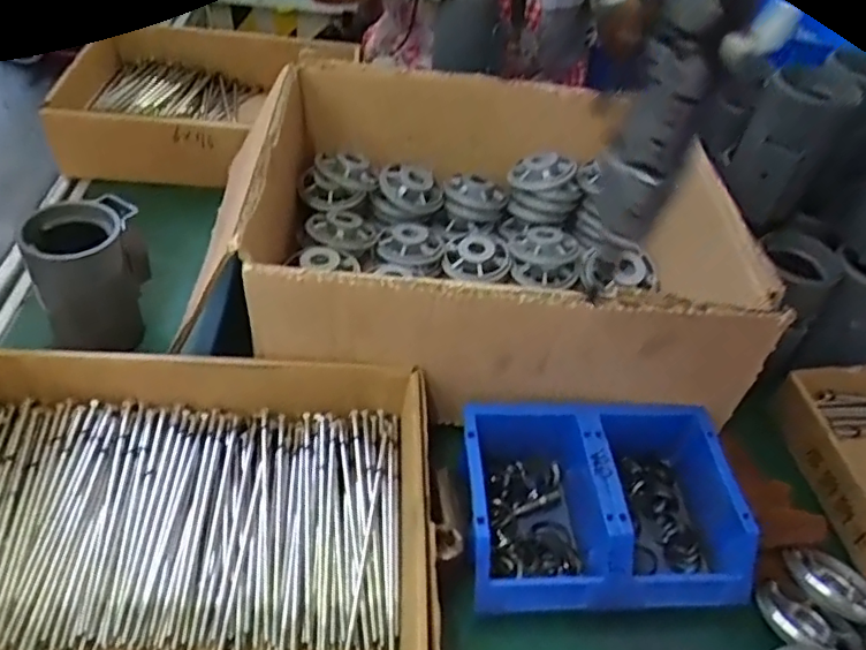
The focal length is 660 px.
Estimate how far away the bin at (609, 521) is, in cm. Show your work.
Edges: (471, 526), (759, 528)
True size ≈ 23.4 cm
Size in the image = √((759 − 471)² + (528 − 526)²) = 288 px
Depth = focal length × true size ÷ size in the image = 660 × 23.4 ÷ 288 = 53.6 cm
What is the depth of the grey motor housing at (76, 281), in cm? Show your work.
Edges: (104, 193), (104, 351)
True size ≈ 14.8 cm
Size in the image = 351 − 193 = 158 px
Depth = focal length × true size ÷ size in the image = 660 × 14.8 ÷ 158 = 61.8 cm
